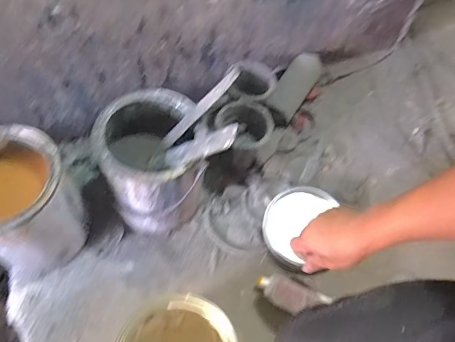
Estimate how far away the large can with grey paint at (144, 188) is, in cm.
68.2
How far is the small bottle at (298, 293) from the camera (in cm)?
69.1
